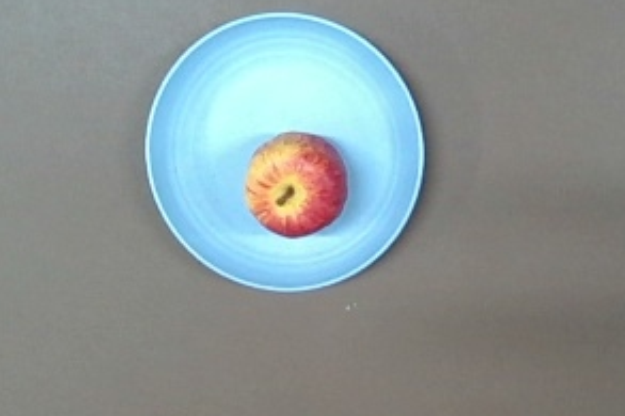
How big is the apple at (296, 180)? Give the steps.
True span ≈ 7.1 cm
Edge pixels: (296, 133), (296, 237)
Span in pixels = 237 - 133 = 104 px
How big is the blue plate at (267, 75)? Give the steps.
True span ≈ 19.9 cm
Edge pixels: (284, 13), (284, 291)
Span in pixels = 291 - 13 = 278 px
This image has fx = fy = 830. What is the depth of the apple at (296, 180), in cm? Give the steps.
Distance from the camera = focal length * true span / span in pixels = 830 * 7.1 / 104 = 56.7 cm
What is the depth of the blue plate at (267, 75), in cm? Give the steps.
Distance from the camera = focal length * true span / span in pixels = 830 * 19.9 / 278 = 59.4 cm
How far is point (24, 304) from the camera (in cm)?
64.0
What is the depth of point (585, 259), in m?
0.633
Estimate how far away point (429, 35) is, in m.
0.600
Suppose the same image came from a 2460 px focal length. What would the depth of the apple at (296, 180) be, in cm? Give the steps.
Distance from the camera = focal length * true span / span in pixels = 2460 * 7.1 / 104 = 167.9 cm
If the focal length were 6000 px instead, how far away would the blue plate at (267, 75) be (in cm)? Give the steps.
Distance from the camera = focal length * true span / span in pixels = 6000 * 19.9 / 278 = 429.5 cm
